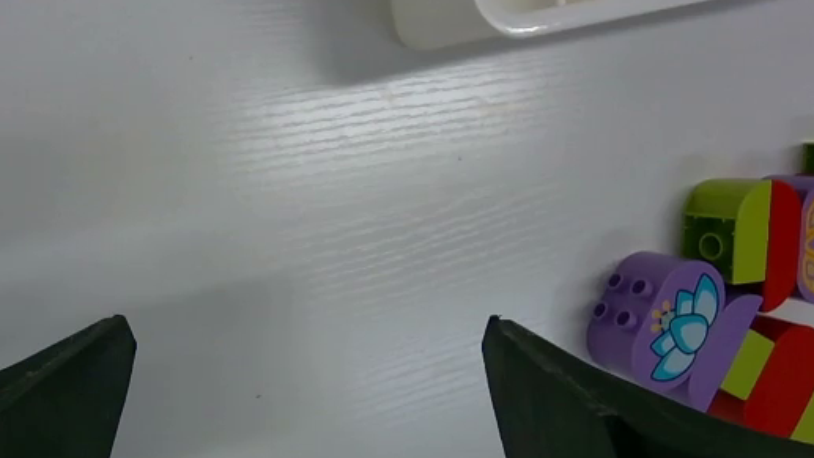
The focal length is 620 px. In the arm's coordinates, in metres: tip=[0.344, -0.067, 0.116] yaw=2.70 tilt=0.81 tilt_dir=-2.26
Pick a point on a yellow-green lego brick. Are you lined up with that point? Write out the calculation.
Yellow-green lego brick: at (756, 350)
Spot straight below the gripper: (251, 278)
Offset right in the picture ≈ 0.237 m
Offset up in the picture ≈ -0.042 m
Picture right, in the arm's axes = (cos(yaw), sin(yaw)) = (cos(2.70), sin(2.70)) = (-0.904, 0.427)
Picture up, in the arm's axes = (-sin(yaw), cos(yaw)) = (-0.427, -0.904)
Move = offset right × picture right + offset up × picture up = 0.237 × (-0.904, 0.427) + (-0.042) × (-0.427, -0.904) = (-0.196, 0.139) m
Target = tip + move = (0.344, -0.067) + (-0.196, 0.139) = (0.148, 0.072) m
Distance to move = √((-0.196)² + 0.139²) = 0.240 m
Lined up (within 0.02 m)? 0.240 ≥ 0.02, so no
